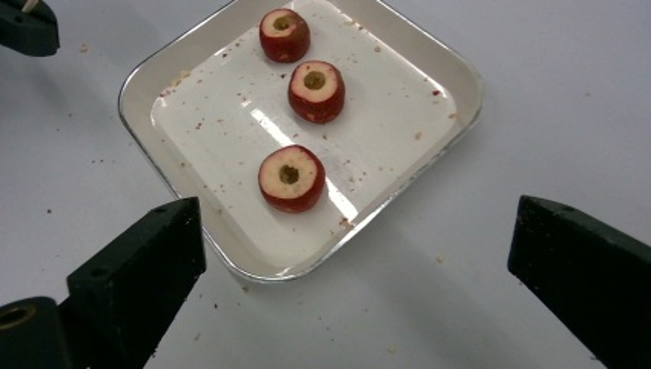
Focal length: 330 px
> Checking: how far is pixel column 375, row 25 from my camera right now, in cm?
19 cm
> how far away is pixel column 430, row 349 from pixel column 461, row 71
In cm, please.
13 cm
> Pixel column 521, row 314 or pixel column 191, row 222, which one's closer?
pixel column 191, row 222
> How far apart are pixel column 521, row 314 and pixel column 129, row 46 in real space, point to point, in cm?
27 cm
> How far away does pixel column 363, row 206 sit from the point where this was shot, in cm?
16 cm
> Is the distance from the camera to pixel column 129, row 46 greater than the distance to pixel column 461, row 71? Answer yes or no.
yes
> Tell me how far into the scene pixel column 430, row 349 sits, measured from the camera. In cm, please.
14 cm
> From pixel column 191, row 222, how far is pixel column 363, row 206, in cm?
9 cm
